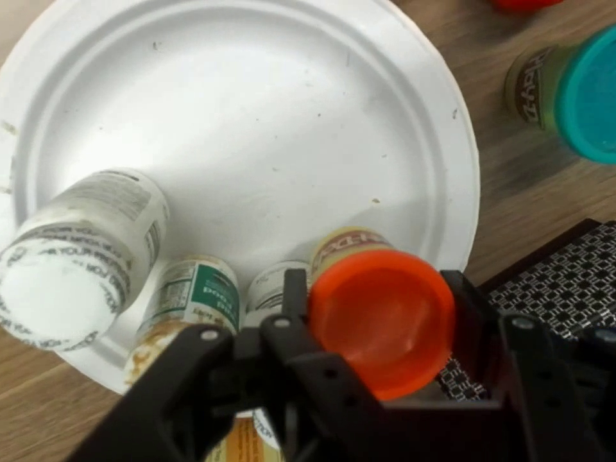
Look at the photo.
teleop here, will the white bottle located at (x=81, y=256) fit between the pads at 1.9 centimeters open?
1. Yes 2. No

2.

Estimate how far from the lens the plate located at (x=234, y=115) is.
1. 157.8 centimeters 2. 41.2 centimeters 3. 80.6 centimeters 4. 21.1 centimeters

4.

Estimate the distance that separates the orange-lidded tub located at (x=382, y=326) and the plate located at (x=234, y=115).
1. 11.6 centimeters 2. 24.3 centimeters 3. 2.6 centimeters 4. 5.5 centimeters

1.

